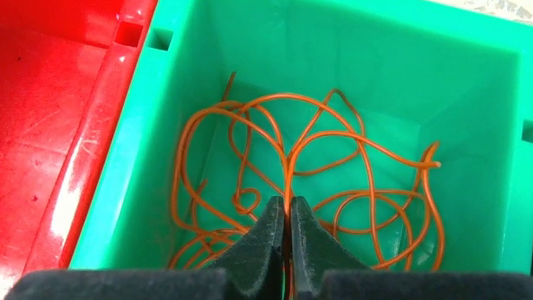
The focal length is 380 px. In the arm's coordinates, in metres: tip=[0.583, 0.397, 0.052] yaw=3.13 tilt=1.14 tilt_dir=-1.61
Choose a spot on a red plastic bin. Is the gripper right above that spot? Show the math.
Red plastic bin: at (32, 19)
Where the gripper would land: (284, 211)
Error right in the picture ~ -0.115 m
Error up in the picture ~ 0.082 m
Picture right, in the arm's axes = (cos(yaw), sin(yaw)) = (cos(3.13), sin(3.13)) = (-1.000, 0.012)
Picture up, in the arm's axes = (-sin(yaw), cos(yaw)) = (-0.012, -1.000)
Move = error right * picture right + error up * picture up = -0.115 * (-1.000, 0.012) + 0.082 * (-0.012, -1.000) = (0.114, -0.083) m
Goal = tip + move = (0.583, 0.397) + (0.114, -0.083) = (0.697, 0.314) m
Length of the move = sqrt(0.114**2 + (-0.083)**2) = 0.141 m
Lined up (within 0.02 m)? 0.141 >= 0.02, so no
